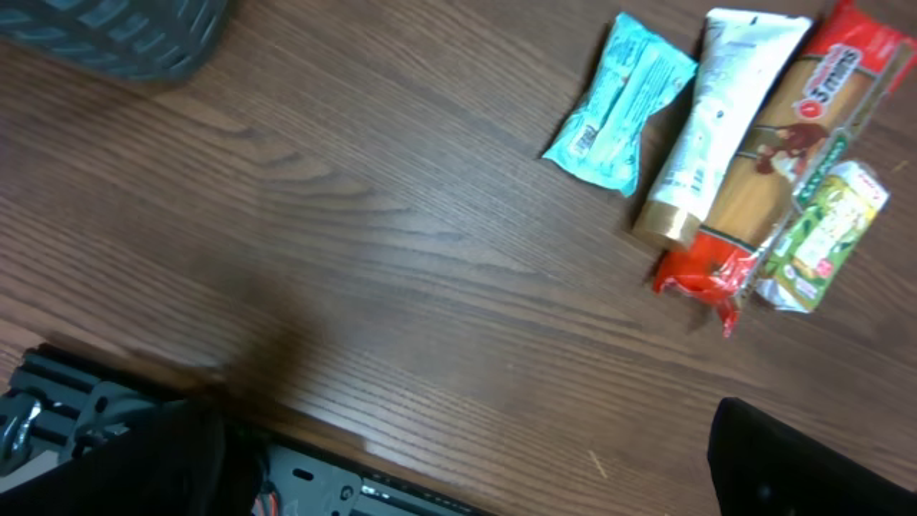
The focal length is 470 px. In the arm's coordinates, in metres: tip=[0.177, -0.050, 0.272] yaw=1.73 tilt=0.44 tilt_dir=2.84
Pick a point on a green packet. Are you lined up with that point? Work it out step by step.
Green packet: at (817, 242)
Spot straight below the gripper: (386, 280)
Gap right in the picture ≈ 0.374 m
Gap up in the picture ≈ 0.032 m
Picture right, in the arm's axes = (cos(yaw), sin(yaw)) = (cos(1.73), sin(1.73)) = (-0.159, 0.987)
Picture up, in the arm's axes = (-sin(yaw), cos(yaw)) = (-0.987, -0.159)
Move = gap right × picture right + gap up × picture up = 0.374 × (-0.159, 0.987) + 0.032 × (-0.987, -0.159) = (-0.091, 0.364) m
Target = tip + move = (0.177, -0.050) + (-0.091, 0.364) = (0.086, 0.314) m
Length of the move = √((-0.091)² + 0.364²) = 0.375 m
Lined up (within 0.02 m)? 0.375 ≥ 0.02, so no
